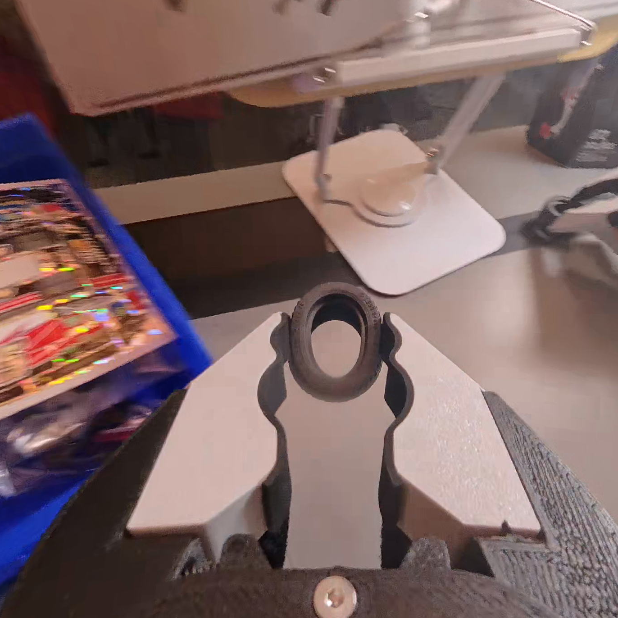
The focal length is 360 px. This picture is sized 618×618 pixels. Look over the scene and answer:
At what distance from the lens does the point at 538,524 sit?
5.6 cm

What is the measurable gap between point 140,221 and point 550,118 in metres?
0.481

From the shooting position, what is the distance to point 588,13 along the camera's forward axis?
0.265m

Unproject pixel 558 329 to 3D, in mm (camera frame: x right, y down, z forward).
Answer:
(231, 21, 316)

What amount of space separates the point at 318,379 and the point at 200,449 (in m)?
0.061

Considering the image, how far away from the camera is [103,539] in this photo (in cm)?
5.9

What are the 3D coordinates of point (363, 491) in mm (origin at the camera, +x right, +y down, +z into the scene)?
(41, 135, 248)

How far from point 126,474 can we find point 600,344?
380 mm

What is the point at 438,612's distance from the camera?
0.043 meters

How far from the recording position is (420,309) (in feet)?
1.103

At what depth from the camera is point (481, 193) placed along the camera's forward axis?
16.61 inches

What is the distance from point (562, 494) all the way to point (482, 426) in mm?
20

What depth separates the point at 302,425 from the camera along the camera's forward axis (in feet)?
0.916

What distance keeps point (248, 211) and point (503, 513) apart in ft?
1.304

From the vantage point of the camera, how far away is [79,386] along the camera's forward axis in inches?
9.57

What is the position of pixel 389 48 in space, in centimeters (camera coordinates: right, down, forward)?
(5.1, -15.4, 23.7)

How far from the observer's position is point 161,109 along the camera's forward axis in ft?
5.702
